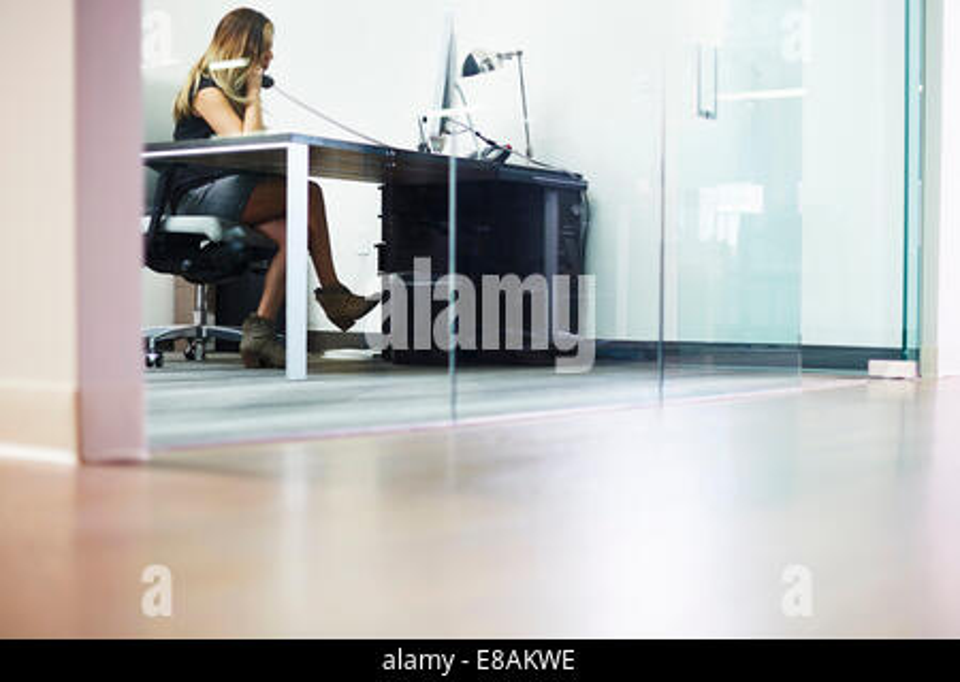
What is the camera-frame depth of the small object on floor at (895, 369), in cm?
475.4
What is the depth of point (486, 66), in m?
3.763
